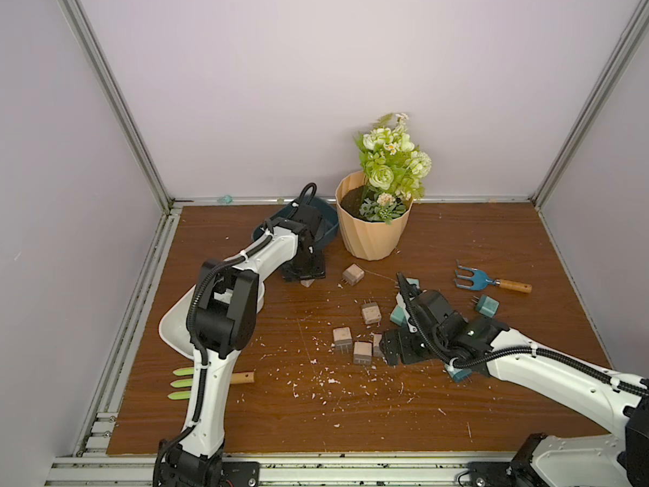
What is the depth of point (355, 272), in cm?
103.7
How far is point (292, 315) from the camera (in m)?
0.985
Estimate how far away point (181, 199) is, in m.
1.291
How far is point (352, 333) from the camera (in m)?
0.941
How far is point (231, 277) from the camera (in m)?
0.626
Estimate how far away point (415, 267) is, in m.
1.077
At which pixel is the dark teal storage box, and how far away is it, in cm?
(326, 211), 113.8 cm
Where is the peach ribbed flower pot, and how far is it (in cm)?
(368, 239), 99.1 cm
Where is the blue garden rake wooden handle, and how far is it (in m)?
(481, 280), 1.047 m
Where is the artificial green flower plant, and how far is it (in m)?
(395, 169), 0.919 m
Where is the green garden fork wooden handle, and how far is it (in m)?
(237, 378), 0.865 m
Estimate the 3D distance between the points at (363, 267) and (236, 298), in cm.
53.2
